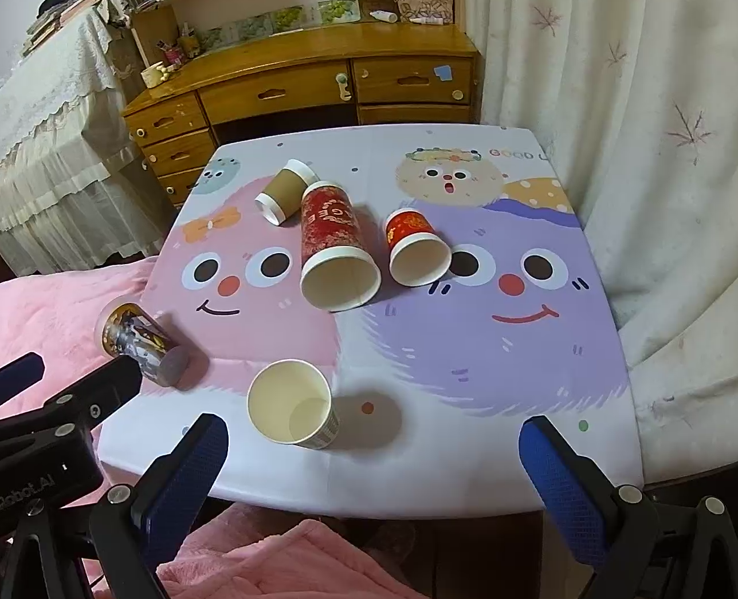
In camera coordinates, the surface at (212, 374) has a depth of 39.2 centimeters.
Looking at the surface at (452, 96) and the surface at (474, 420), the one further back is the surface at (452, 96).
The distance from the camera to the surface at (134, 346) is 34.7 centimeters.
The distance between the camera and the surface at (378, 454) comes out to 32.5 centimeters.
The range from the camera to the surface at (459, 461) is 31.1 centimeters.
